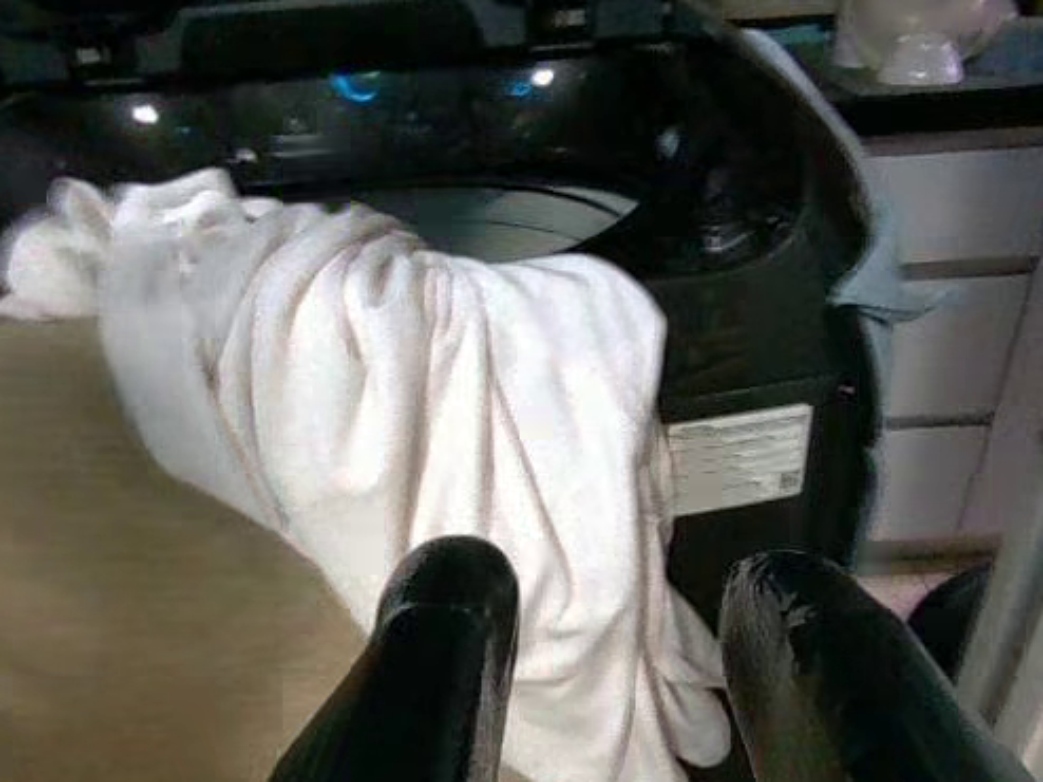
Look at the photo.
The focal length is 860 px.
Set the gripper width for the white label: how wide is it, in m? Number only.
0.060
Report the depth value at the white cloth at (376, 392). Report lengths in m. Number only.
0.311
